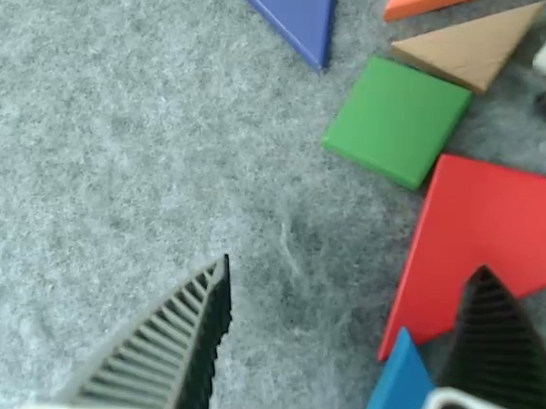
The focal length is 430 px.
Operator: How far is point (381,158) from me, looking through this camera in millimeters?
Robot: About 141 mm
Operator: How far is point (454,94) from me, looking through this camera in millimeters?
Robot: About 139 mm
Operator: How far is the red triangle near (502,233) from me, looking through this camera in millimeters?
Robot: About 127 mm
Operator: How far is point (132,257) from me, looking through this camera in millimeters?
Robot: About 166 mm
Operator: How far is point (115,162) from me, looking through this camera in millimeters?
Robot: About 176 mm
Operator: How far is point (297,319) from me, looking through this camera in millimeters?
Robot: About 146 mm
Operator: How far is point (381,158) away from point (132,257) in millimeters?
Robot: About 99 mm
